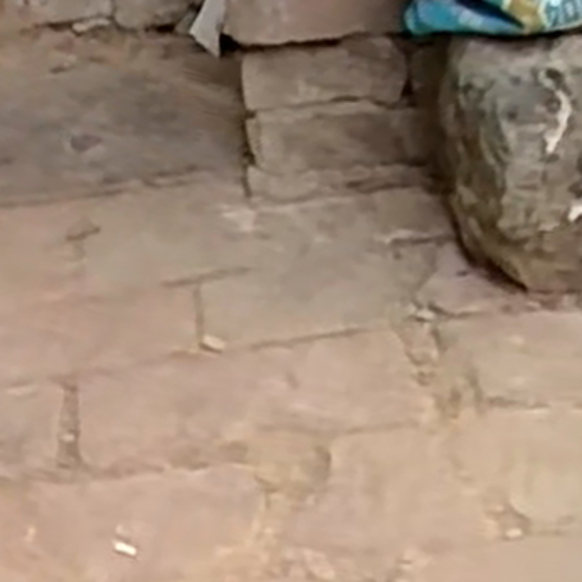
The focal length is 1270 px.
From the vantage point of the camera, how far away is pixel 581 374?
0.824 meters

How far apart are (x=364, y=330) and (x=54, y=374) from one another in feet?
0.717

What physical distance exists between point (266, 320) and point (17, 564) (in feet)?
0.887

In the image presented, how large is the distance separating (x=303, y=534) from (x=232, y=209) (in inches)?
16.91

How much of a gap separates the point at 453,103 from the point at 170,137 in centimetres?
43.0

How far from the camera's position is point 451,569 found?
2.244ft

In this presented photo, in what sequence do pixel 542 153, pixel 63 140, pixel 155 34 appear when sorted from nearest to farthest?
pixel 542 153 < pixel 63 140 < pixel 155 34

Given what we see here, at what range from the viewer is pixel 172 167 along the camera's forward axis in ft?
3.854

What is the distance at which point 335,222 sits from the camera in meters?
1.053

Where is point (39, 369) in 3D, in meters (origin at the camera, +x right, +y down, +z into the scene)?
(-0.178, 0.055, 0.896)

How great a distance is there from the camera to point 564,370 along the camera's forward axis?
831mm

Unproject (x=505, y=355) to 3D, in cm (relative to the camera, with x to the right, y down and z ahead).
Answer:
(14.1, 4.2, 85.2)

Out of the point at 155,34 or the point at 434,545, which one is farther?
the point at 155,34

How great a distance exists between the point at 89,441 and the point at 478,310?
28.5cm

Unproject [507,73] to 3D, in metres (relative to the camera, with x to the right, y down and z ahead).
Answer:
(0.142, -0.143, 0.833)

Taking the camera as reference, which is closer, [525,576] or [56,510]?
[525,576]

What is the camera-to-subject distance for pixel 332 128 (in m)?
1.079

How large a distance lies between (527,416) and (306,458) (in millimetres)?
137

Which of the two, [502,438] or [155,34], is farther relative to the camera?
[155,34]

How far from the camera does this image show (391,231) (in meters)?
1.015

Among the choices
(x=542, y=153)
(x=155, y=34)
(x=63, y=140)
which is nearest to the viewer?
(x=542, y=153)

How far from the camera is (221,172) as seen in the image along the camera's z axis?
115.2cm

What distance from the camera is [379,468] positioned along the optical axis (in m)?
0.761
